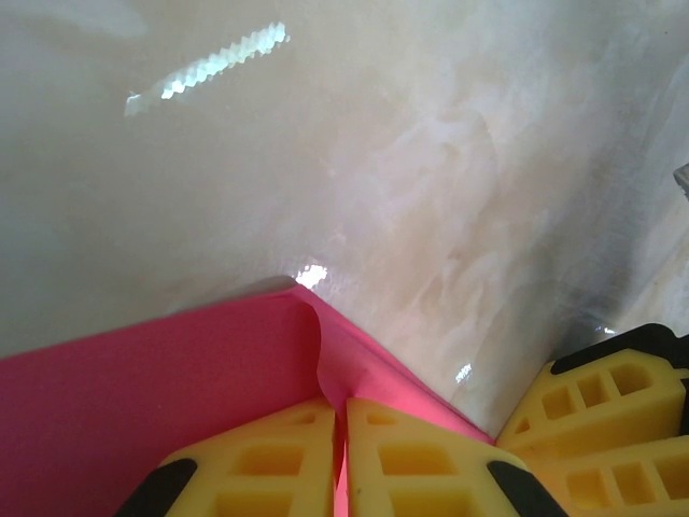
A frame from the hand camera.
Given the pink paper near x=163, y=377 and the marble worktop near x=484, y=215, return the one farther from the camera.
the marble worktop
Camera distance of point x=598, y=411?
12.5 centimeters
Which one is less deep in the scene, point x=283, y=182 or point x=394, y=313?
point x=283, y=182
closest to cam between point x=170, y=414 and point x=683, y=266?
point x=170, y=414
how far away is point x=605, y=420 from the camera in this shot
12.3 centimeters
